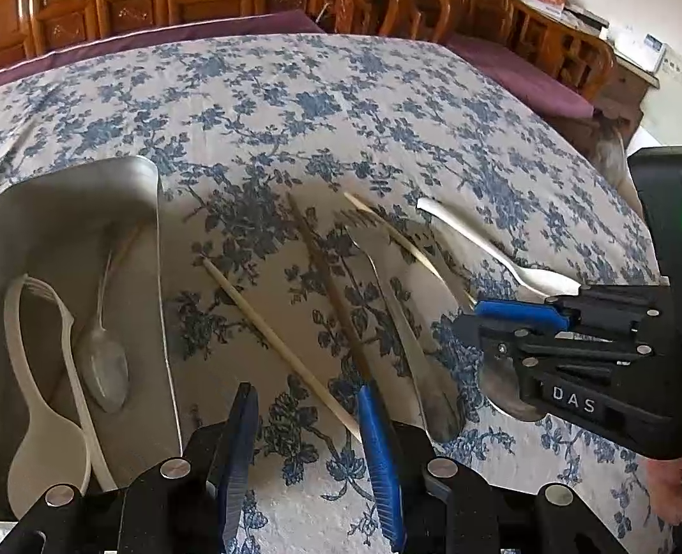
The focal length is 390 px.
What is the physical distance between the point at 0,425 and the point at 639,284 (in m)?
0.52

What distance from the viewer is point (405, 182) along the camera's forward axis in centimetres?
32.9

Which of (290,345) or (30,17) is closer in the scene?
(290,345)

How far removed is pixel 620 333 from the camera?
0.17 metres

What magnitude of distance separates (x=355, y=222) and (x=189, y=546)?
24.7 cm

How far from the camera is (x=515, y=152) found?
16.27 inches

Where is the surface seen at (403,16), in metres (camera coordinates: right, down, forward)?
(0.140, -0.538, 0.675)

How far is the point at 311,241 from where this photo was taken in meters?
0.27

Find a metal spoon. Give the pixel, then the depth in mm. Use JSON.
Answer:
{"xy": [105, 360], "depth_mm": 185}

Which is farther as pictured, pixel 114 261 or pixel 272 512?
pixel 114 261

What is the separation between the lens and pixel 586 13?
1.23 meters

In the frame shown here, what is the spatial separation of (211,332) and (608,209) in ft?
1.45

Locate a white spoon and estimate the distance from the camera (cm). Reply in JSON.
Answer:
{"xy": [46, 461], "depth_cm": 12.7}

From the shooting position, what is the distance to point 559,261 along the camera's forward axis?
0.30 m

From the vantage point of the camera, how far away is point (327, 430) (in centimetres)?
18.5

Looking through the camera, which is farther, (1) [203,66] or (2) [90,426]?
(1) [203,66]

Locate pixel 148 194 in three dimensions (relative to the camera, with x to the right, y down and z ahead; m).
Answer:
(-0.127, -0.056, 0.236)

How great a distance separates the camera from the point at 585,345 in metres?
0.14

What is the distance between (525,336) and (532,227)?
19.1 centimetres
